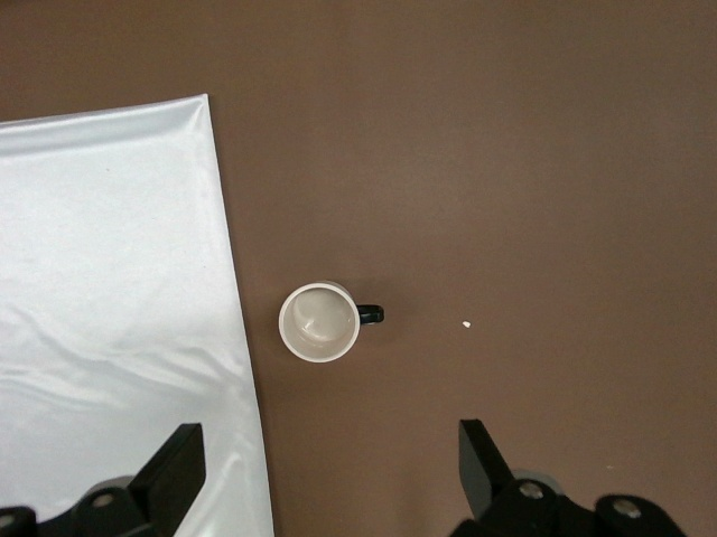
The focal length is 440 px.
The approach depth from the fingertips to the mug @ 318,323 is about 419 millimetres.
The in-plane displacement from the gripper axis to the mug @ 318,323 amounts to 42 millimetres left and 61 millimetres down.
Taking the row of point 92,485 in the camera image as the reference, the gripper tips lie above it.
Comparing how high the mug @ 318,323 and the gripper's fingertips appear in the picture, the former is higher.
